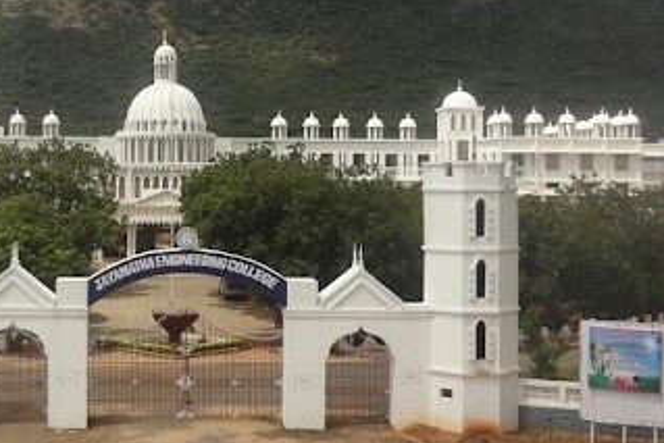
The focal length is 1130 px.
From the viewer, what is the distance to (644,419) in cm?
3317

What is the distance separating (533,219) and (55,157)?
100 feet

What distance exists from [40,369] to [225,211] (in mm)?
17999

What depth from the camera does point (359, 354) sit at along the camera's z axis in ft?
162

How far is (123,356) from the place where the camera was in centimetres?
4681

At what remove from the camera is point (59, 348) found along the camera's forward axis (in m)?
33.4

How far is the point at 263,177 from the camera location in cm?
5991

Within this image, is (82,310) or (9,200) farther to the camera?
(9,200)

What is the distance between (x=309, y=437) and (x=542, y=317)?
71.0 ft

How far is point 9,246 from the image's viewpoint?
50037mm

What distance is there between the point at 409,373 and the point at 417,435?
6.38 feet

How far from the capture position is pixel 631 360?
1314 inches

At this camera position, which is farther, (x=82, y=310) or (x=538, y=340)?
(x=538, y=340)

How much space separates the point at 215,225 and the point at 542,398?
27.2 meters

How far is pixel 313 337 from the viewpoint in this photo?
34.5m

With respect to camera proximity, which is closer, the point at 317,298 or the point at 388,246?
the point at 317,298

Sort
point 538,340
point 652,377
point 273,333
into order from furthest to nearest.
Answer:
point 273,333 > point 538,340 > point 652,377

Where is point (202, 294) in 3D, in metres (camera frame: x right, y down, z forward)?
(-7.90, 4.47, 68.85)

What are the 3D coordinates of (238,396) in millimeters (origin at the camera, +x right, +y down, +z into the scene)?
(-3286, 6081, 39465)

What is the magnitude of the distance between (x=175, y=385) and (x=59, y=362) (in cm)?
776

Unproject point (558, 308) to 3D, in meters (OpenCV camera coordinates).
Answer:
(10.02, 3.91, 53.08)

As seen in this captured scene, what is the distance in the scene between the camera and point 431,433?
114 feet

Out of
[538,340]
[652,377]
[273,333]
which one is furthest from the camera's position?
[273,333]
